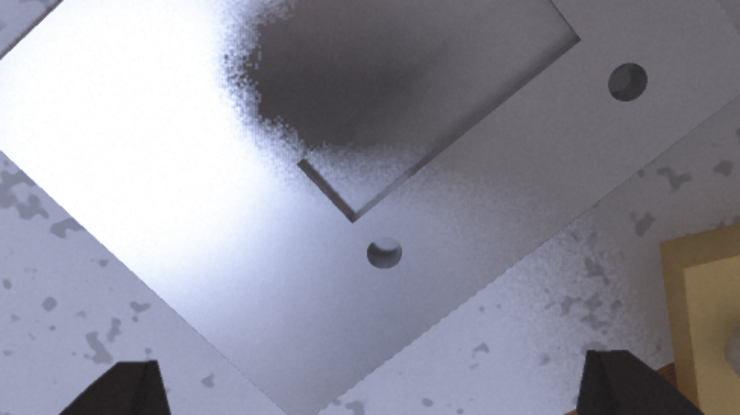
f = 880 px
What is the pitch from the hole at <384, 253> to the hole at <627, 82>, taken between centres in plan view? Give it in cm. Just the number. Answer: 8.3
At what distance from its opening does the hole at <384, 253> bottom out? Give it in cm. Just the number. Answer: 0.8
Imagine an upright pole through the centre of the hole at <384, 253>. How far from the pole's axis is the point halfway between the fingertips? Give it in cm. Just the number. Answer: 2.7
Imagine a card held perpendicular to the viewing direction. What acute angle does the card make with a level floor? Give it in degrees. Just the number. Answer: 23
